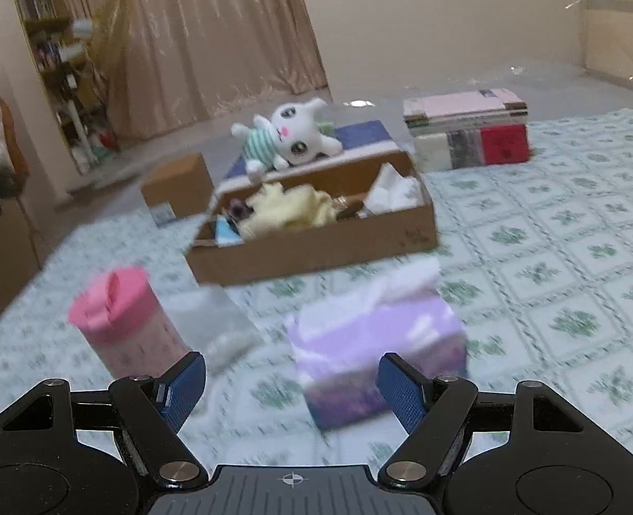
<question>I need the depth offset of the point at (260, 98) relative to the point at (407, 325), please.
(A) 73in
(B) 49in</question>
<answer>(A)</answer>
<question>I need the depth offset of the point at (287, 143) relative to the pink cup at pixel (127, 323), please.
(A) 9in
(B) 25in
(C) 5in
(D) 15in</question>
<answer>(D)</answer>
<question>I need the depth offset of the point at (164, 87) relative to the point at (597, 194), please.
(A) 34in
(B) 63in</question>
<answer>(B)</answer>
